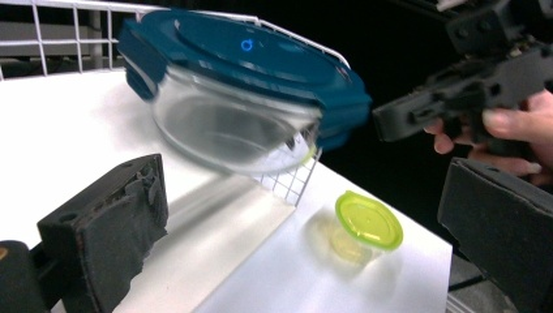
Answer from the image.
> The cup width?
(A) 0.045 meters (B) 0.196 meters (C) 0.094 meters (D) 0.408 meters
(C) 0.094 meters
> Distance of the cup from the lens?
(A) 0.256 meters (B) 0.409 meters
(B) 0.409 meters
